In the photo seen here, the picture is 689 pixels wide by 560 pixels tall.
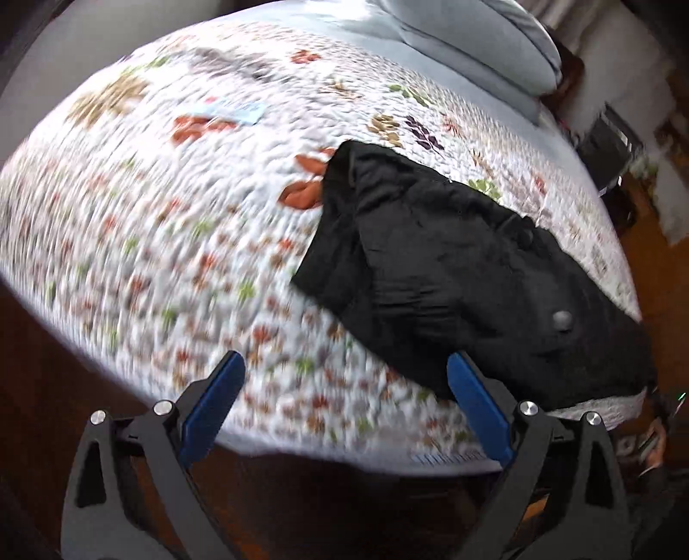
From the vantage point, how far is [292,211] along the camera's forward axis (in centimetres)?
20.7

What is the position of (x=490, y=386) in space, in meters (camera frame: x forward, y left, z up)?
(0.082, -0.053, -0.037)

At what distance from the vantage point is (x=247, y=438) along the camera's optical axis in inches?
5.82

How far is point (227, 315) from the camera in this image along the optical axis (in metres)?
0.17

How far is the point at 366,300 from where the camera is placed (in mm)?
165

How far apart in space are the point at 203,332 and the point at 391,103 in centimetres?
44.5

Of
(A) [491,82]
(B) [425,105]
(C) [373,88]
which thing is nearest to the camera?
(C) [373,88]

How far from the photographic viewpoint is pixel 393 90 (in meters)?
0.41

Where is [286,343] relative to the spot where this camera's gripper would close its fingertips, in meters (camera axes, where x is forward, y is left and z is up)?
(0.043, 0.040, -0.005)

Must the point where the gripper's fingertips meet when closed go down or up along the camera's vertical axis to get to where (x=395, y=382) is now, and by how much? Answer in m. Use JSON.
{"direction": "down", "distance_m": 0.042}

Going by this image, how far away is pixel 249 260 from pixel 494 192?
1.279 feet

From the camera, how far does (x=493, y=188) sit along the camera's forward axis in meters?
0.38

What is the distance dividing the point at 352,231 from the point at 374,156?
2.90 inches

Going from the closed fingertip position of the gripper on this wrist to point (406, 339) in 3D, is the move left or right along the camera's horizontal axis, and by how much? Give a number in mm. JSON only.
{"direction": "right", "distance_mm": 40}

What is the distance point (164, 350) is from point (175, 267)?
2.31 inches

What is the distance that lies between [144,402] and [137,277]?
9.1 cm

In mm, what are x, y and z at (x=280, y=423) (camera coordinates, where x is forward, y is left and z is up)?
(158, 45, -94)

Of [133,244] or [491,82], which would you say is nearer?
[133,244]

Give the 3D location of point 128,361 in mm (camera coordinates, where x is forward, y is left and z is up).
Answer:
(137, 156, -56)

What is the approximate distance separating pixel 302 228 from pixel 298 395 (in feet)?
0.41

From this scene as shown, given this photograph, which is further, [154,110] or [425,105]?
[425,105]

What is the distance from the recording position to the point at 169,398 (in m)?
0.14

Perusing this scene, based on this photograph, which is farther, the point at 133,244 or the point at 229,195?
the point at 229,195

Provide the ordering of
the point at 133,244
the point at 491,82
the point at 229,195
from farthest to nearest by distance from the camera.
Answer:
1. the point at 491,82
2. the point at 229,195
3. the point at 133,244

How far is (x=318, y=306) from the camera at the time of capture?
0.18 metres

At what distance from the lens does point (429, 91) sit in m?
0.49

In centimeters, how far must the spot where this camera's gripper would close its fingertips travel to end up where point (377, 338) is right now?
4.7
